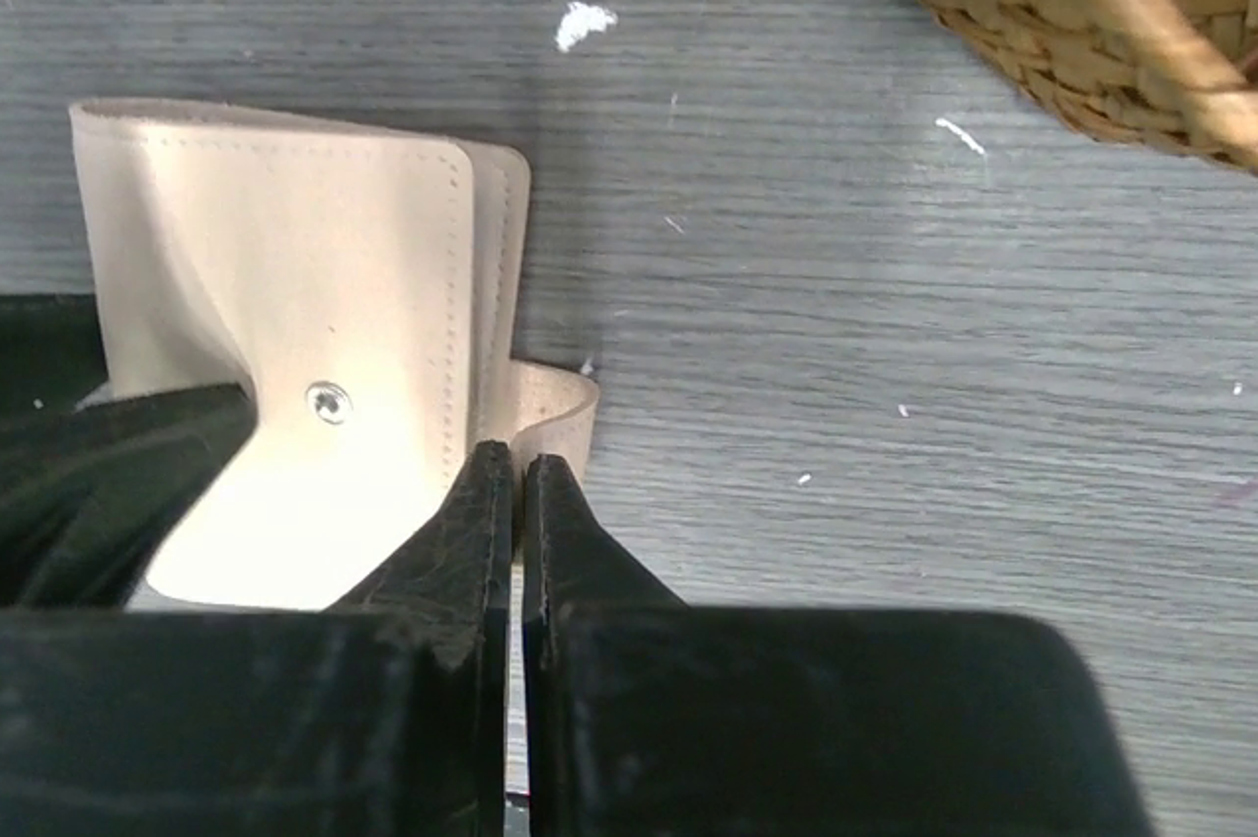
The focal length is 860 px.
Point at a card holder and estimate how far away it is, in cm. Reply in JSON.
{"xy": [305, 241], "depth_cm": 14.4}
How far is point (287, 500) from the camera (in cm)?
17.1
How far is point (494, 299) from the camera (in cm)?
15.5
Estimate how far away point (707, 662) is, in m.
0.034
